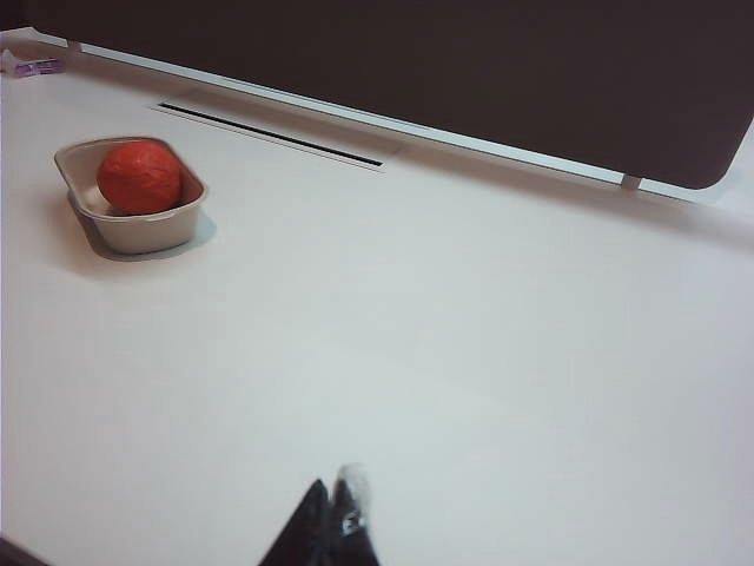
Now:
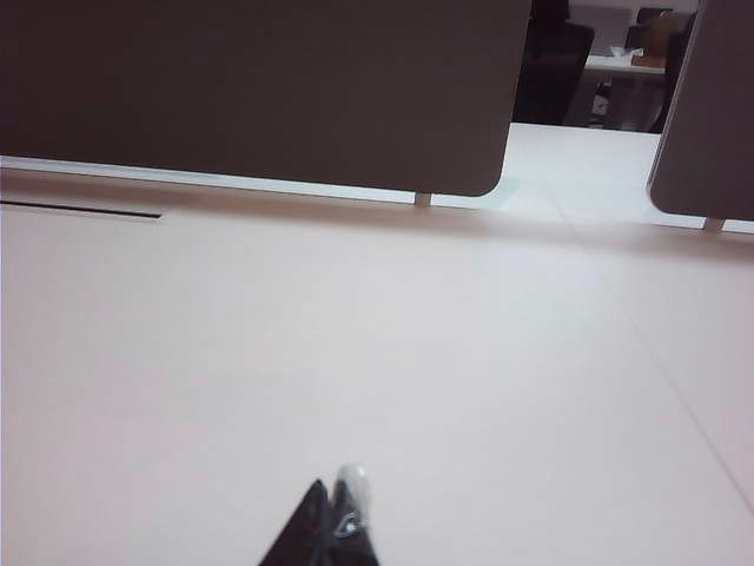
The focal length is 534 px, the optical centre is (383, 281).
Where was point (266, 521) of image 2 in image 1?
[479, 473]
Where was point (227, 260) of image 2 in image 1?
[439, 220]
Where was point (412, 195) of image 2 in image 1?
[621, 175]
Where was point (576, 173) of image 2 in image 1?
out of view
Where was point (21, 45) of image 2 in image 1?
out of view
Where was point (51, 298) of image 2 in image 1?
[300, 233]
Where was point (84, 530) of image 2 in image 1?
[343, 440]
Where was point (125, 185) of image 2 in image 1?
[348, 126]
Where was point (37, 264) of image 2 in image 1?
[286, 197]
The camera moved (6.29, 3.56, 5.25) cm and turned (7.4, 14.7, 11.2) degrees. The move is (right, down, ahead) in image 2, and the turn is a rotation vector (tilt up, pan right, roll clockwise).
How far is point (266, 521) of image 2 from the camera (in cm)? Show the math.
In image 1: (479, 473)
Lens distortion: small
With the camera's turn undone = (479, 473) rotated by (-7.4, -14.7, -11.2) degrees = (386, 540)
Shift in x = 386 - 266 = 120 px
Pixels from centre = 386 - 383 = 3 px
Depth = (focal length × move right - pixels from centre × move ahead) / shift = (534 × 6.29 - 3 × 5.25) / 120 = (3358.86 - 15.75) / 120 = 3343.11 / 120 = 27.9 cm
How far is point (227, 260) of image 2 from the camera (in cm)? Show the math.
In image 1: (439, 220)
Lens distortion: small
With the camera's turn undone = (439, 220) rotated by (-7.4, -14.7, -11.2) degrees = (296, 293)
Shift in x = 296 - 227 = 69 px
Pixels from centre = 296 - 383 = -87 px
Depth = (focal length × move right - pixels from centre × move ahead) / shift = (534 × 6.29 - (-87) × 5.25) / 69 = (3358.86 - (-456.75)) / 69 = 3815.61 / 69 = 55.3 cm
